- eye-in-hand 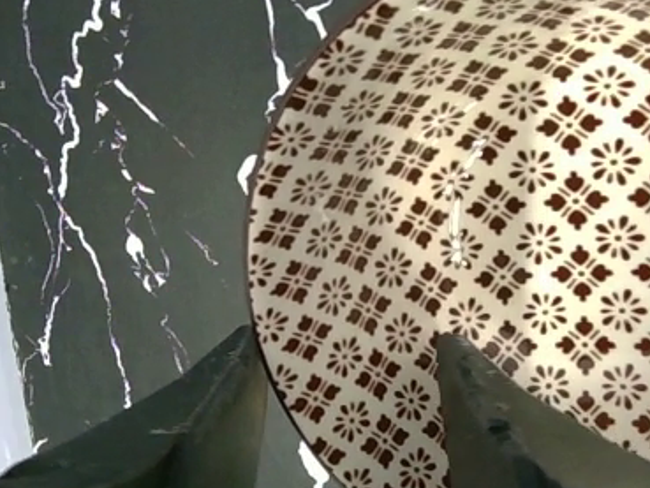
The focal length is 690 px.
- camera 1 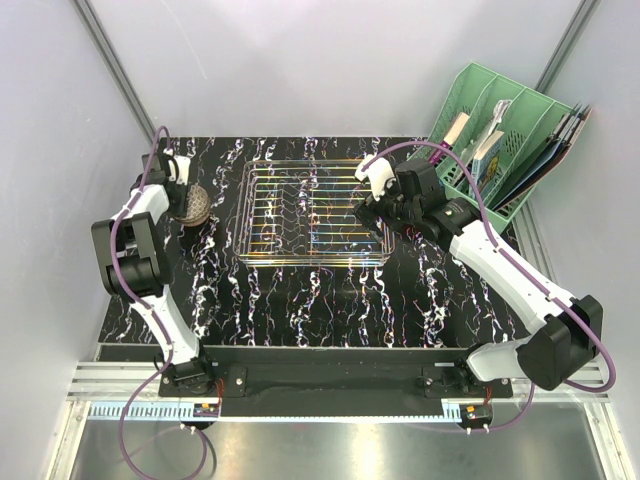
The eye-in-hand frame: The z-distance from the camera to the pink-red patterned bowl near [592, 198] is 14.6cm.
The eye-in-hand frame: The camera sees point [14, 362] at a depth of 24.5cm.
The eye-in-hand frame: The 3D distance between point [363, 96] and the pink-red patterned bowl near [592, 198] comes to 5.9cm.
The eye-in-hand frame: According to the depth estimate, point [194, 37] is 19.1cm from the camera.
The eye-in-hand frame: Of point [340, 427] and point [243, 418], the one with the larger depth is point [340, 427].
